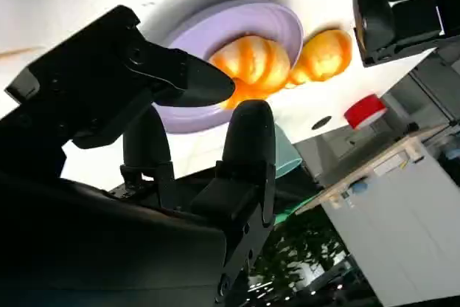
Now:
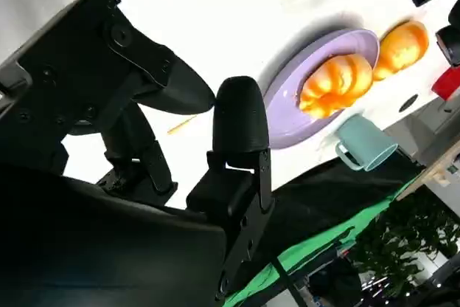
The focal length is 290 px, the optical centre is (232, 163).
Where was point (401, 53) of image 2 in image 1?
[323, 59]
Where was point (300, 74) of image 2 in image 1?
[206, 43]
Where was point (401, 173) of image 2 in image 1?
[302, 189]
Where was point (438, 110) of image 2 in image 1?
[345, 140]
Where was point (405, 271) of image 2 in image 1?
[289, 279]
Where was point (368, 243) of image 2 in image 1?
[263, 249]
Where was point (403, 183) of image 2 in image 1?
[302, 199]
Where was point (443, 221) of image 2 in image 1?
[328, 238]
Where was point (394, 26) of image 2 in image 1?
[322, 30]
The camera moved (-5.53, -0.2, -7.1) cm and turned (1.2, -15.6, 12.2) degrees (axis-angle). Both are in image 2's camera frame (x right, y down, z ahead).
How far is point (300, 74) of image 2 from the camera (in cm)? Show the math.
Same point in image 1: (206, 43)
Lens distortion: small
Without the rotation = (206, 43) rotated by (-1.2, 15.6, -12.2) degrees = (261, 50)
Parallax in x = 261 - 300 = -39 px
Pixels from centre = 261 - 232 = 29 px
Depth = (focal length * move right - pixels from centre * move ahead) / parallax = (290 * (-5.53) - 29 * (-7.1)) / (-39) = (-1603.7 - (-205.9)) / (-39) = -1397.8 / (-39) = 35.8 cm
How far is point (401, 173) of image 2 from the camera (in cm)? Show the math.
Same point in image 1: (302, 189)
Lens distortion: small
Without the rotation = (302, 189) rotated by (-1.2, 15.6, -12.2) degrees = (399, 172)
Parallax in x = 399 - 401 = -2 px, too small to triangulate
Depth by eye ~ 112.9 cm
